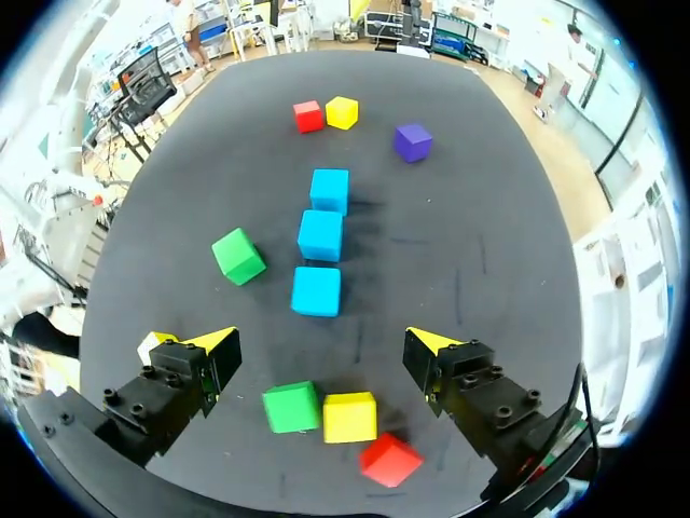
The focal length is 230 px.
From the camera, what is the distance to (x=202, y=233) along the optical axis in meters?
0.210

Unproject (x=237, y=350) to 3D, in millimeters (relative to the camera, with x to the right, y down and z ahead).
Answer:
(-45, 48, 97)

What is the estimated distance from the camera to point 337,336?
164 mm

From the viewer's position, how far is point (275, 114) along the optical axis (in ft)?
0.936

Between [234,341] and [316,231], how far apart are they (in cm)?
10.0

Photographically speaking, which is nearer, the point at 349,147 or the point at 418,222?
the point at 418,222

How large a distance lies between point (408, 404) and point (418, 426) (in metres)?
0.024

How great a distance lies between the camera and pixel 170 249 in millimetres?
205

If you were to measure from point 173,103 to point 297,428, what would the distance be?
328.1 centimetres

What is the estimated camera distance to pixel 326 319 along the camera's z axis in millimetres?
170

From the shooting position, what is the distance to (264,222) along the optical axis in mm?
208

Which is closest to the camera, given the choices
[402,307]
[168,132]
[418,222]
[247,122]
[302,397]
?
[302,397]

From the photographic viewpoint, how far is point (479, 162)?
0.227 meters

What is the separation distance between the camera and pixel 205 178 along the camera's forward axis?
0.242 metres

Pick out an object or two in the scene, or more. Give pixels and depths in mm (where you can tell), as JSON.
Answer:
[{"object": "red cube", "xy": [389, 458]}, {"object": "green cube", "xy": [290, 406], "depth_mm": 118}, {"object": "yellow cube", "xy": [349, 418], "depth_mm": 114}]

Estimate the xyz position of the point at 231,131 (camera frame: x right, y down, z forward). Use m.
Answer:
(-0.147, -0.178, 0.279)

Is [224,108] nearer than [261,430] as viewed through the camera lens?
No

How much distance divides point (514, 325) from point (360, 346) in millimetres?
147
